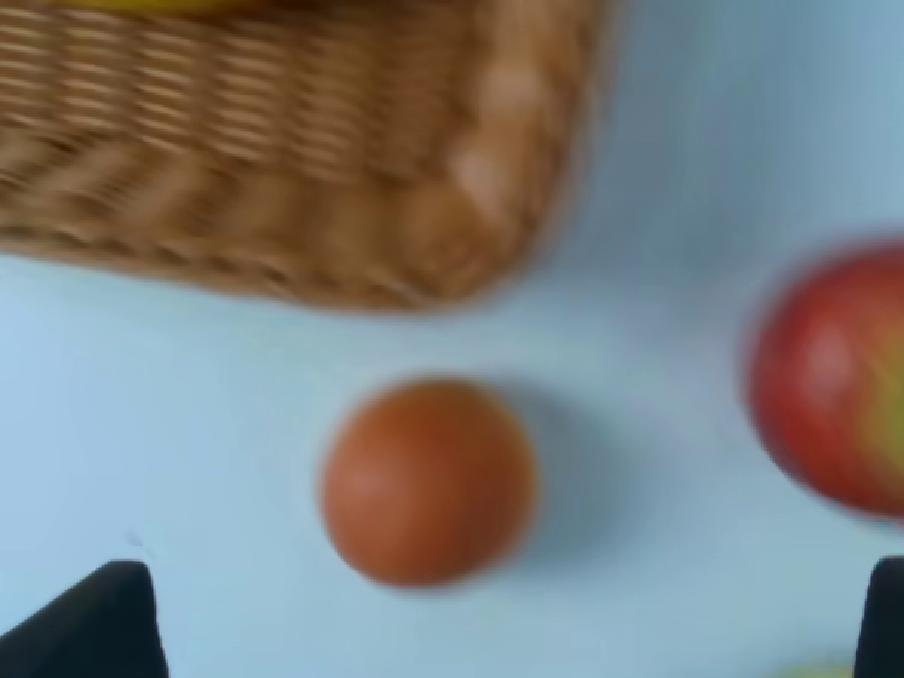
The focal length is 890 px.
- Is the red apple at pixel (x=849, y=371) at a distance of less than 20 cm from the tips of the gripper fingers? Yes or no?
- Yes
